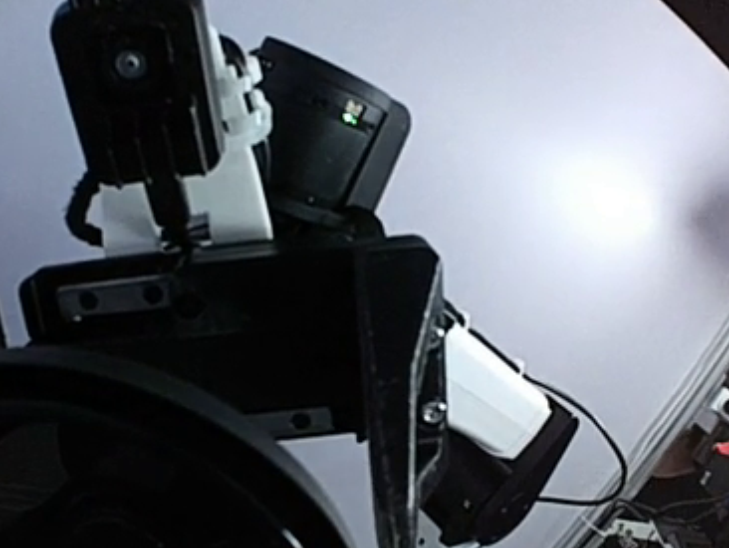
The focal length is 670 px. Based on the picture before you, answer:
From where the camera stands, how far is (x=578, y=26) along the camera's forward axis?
2.463ft

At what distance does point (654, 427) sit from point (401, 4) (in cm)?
62.6

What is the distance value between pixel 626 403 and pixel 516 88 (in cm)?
42.3

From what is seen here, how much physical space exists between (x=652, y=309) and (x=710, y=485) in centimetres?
23.9

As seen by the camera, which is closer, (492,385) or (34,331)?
(34,331)

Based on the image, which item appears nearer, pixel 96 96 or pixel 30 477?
pixel 30 477

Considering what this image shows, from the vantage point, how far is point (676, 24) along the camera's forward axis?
76.0 centimetres

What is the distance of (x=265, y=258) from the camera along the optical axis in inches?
6.80

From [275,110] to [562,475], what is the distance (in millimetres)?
722

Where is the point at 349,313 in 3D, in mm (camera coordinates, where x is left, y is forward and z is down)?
(4, 182, 11)

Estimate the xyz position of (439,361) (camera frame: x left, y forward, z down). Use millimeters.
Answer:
(-19, 168, 22)

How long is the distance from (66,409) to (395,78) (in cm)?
70.7

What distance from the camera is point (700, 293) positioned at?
0.81 meters

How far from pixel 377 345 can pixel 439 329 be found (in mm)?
27

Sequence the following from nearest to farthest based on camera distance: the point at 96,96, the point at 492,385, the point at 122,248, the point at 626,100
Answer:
the point at 96,96
the point at 122,248
the point at 492,385
the point at 626,100

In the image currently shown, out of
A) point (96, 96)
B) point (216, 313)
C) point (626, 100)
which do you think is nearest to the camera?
point (96, 96)

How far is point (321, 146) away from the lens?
24.4 cm

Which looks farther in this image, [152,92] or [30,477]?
[152,92]

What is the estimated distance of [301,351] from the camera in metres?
0.19

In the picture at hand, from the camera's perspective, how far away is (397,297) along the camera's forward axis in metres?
0.16

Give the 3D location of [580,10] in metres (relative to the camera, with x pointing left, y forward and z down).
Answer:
(-0.265, 0.748, -0.320)

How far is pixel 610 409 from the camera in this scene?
0.82 metres

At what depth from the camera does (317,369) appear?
189 millimetres
